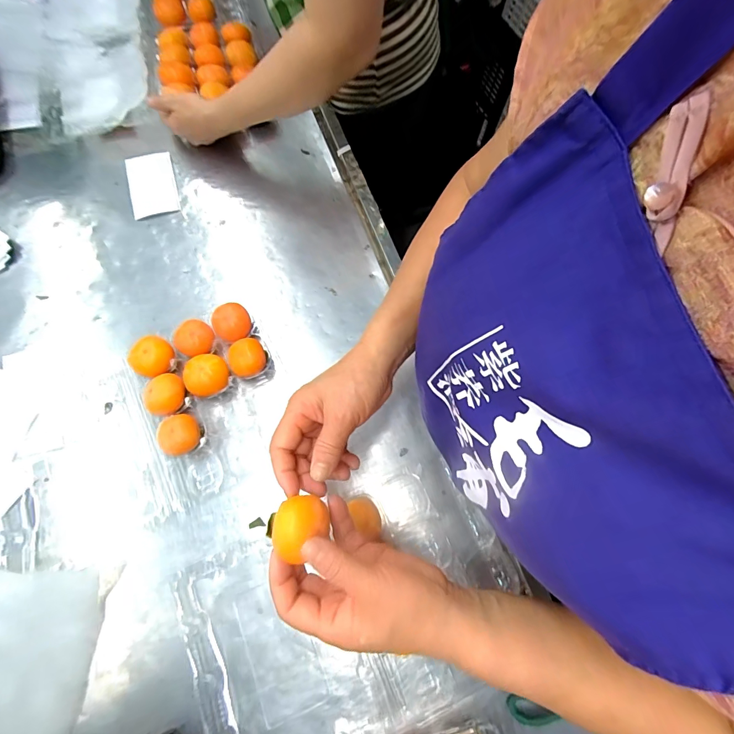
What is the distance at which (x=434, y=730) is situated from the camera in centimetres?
36.2

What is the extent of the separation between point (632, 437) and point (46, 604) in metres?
0.544

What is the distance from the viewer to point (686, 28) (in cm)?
13.7

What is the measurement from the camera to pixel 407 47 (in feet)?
1.763

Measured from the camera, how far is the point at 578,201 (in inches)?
7.00

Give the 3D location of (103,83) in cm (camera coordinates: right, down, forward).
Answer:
(-44.5, -47.9, 62.5)

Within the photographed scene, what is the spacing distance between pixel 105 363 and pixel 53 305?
4.77 inches

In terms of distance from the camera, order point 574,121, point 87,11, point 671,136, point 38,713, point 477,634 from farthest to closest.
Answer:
point 87,11 > point 38,713 > point 477,634 > point 574,121 > point 671,136

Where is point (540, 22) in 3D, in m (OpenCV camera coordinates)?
(0.104, -0.206, 0.220)

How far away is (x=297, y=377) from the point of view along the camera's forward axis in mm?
485

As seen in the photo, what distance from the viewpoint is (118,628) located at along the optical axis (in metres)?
0.401

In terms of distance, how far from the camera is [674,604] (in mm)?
159

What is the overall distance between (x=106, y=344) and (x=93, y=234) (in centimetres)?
18.4

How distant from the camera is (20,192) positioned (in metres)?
0.569

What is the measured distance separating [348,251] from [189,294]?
0.235 m

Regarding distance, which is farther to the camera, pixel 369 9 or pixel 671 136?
pixel 369 9

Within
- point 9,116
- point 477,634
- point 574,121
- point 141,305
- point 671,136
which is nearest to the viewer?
point 671,136

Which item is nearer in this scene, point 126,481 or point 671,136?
point 671,136

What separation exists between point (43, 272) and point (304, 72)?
45.0 centimetres

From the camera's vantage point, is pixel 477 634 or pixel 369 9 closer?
pixel 477 634

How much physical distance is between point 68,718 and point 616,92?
25.62 inches

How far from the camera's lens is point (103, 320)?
1.661 feet

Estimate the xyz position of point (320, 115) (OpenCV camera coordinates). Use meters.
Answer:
(-0.077, -0.413, 0.608)
